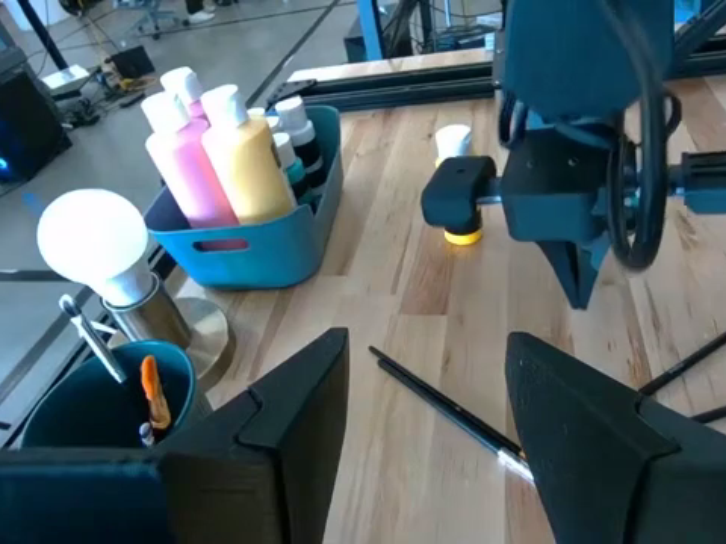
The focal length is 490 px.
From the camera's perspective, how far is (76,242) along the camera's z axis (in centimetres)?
29.2

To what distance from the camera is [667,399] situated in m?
0.278

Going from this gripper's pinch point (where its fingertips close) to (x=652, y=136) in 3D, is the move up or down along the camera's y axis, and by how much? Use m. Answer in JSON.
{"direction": "up", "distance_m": 0.072}

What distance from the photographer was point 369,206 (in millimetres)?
497

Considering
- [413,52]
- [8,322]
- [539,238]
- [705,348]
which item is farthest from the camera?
[413,52]

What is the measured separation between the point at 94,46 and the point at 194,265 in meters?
4.784

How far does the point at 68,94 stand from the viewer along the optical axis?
3.684 metres

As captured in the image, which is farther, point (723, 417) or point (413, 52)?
point (413, 52)

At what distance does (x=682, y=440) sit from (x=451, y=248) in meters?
0.367

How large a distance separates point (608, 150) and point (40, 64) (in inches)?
187.99

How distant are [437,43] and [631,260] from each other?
2530 millimetres

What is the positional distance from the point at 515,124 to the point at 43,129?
373.1 cm

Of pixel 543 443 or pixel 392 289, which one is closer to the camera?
pixel 543 443

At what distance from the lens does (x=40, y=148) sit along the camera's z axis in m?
3.189

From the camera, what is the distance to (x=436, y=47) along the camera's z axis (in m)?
2.401

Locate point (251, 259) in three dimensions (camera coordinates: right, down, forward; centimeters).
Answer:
(-8.9, -1.0, 40.1)

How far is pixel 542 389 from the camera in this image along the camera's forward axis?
3.33 inches

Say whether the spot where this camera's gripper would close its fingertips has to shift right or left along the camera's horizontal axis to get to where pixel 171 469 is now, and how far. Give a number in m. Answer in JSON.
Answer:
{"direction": "left", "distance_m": 0.029}

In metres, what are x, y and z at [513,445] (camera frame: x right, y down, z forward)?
(0.087, 0.100, 0.277)

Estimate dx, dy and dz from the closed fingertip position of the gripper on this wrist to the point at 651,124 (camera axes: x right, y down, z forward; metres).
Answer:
(0.094, -0.076, 0.072)

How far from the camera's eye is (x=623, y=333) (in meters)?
0.319

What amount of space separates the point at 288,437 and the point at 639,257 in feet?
0.624

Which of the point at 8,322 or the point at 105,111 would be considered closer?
the point at 8,322

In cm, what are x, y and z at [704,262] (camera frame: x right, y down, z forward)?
(25.2, -0.7, 34.7)

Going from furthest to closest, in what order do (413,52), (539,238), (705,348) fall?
(413,52) → (705,348) → (539,238)

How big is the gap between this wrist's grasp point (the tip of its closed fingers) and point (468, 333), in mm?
249

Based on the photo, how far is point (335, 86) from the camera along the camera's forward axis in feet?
2.354
